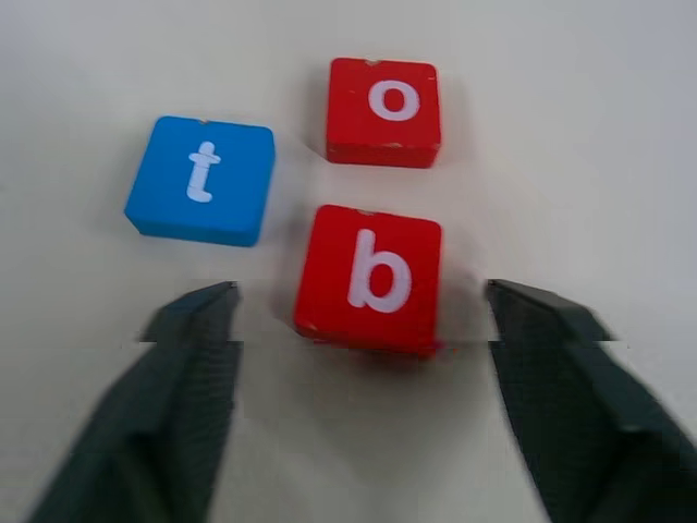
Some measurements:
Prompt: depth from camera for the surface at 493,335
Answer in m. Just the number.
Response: 0.101

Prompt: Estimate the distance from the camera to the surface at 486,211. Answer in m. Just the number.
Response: 0.113

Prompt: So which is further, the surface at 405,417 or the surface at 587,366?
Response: surface at 405,417

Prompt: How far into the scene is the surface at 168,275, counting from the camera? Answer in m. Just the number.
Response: 0.103

